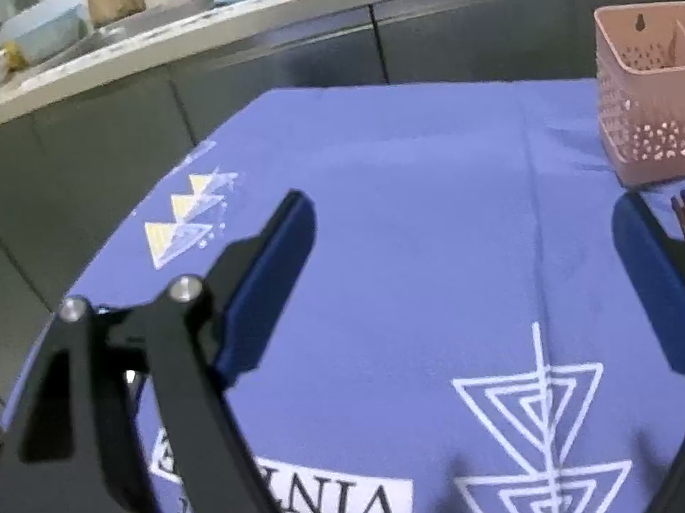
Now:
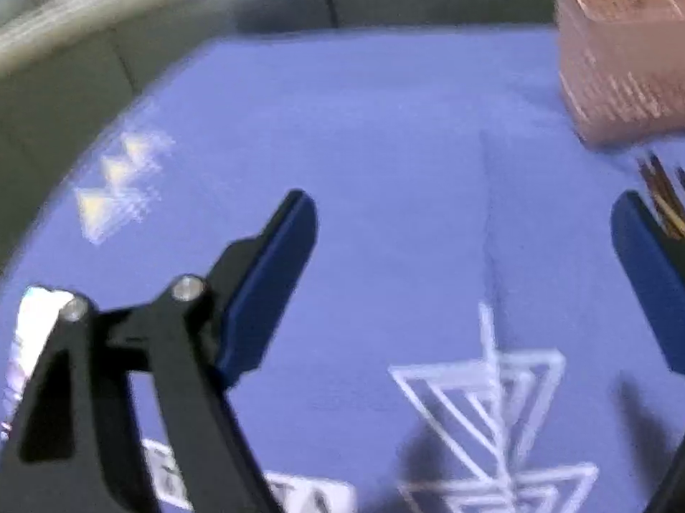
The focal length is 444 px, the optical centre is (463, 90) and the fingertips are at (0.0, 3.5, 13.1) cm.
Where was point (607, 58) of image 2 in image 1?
[641, 104]
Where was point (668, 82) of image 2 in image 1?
out of view
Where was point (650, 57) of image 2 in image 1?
[680, 102]
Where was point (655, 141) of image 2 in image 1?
out of view
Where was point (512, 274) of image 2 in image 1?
[558, 297]
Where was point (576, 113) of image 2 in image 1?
[614, 155]
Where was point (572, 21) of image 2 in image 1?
[609, 72]
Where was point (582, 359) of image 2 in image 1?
[619, 367]
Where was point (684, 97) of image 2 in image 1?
out of view
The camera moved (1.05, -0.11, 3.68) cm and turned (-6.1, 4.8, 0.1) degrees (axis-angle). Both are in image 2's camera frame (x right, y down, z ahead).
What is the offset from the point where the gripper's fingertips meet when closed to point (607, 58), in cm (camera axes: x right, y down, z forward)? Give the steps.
Same point in image 1: (641, 104)
Lens distortion: small
Corrected for the turn = (641, 104) rotated by (6.1, -4.8, -0.1) degrees = (599, 57)
Shift in x = 599 - 607 = -8 px, too small to triangulate
Depth: about 27.2 cm
Right of the camera: about 9.2 cm
Down from the camera: about -2.0 cm
From the fingertips = (right, down, depth) - fingertips = (9.2, -2.0, 27.2) - (0.0, 3.5, 13.1) = (9.2, -5.5, 14.1) cm
Between the fingers? no
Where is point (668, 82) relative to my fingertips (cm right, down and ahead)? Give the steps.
Same point in image 1: out of view, so can't triangulate
Depth: about 29.2 cm
Right of the camera: about 14.6 cm
Down from the camera: about -0.5 cm
From the fingertips = (right, down, depth) - fingertips = (14.6, -0.5, 29.2) - (0.0, 3.5, 13.1) = (14.6, -4.0, 16.1) cm
Between the fingers? no
